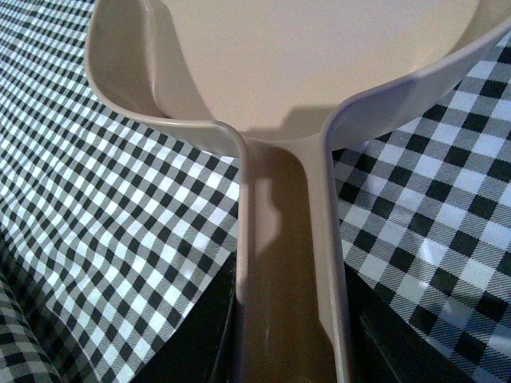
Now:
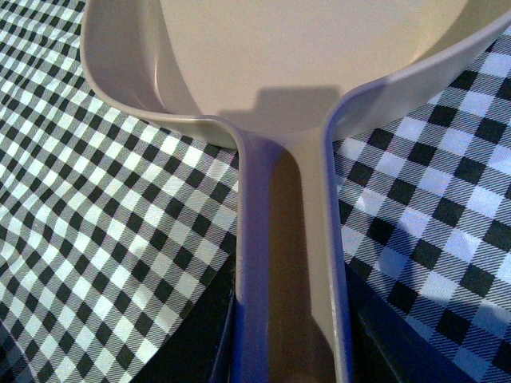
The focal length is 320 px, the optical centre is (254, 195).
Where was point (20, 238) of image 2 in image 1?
[86, 259]
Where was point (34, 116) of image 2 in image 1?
[97, 154]
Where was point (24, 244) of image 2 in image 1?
[89, 265]
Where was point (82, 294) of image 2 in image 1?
[139, 309]
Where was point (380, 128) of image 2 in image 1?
[400, 168]
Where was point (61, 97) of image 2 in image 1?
[120, 137]
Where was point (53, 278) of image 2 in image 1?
[115, 295]
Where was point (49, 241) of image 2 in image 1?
[110, 262]
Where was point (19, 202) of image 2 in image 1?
[85, 228]
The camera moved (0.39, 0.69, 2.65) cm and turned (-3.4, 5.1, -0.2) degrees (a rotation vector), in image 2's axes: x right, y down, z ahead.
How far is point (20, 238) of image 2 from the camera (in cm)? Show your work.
Same point in image 1: (86, 259)
Lens distortion: small
With the camera's turn undone = (86, 259) rotated by (3.4, -5.1, 0.2) degrees = (50, 242)
Parallax in x = 50 - 20 = 30 px
Pixels from centre = 50 - 254 = -204 px
Depth = (focal length * move right - pixels from centre * move ahead) / parallax = (320 * 0.39 - (-204) * 2.65) / 30 = (124.8 - (-540.6)) / 30 = 665.4 / 30 = 22.2 cm
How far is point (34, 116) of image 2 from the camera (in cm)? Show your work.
Same point in image 1: (97, 154)
Lens distortion: small
With the camera's turn undone = (97, 154) rotated by (3.4, -5.1, 0.2) degrees = (58, 131)
Parallax in x = 58 - 34 = 24 px
Pixels from centre = 58 - 254 = -196 px
Depth = (focal length * move right - pixels from centre * move ahead) / parallax = (320 * 0.39 - (-196) * 2.65) / 24 = (124.8 - (-519.4)) / 24 = 644.2 / 24 = 26.8 cm
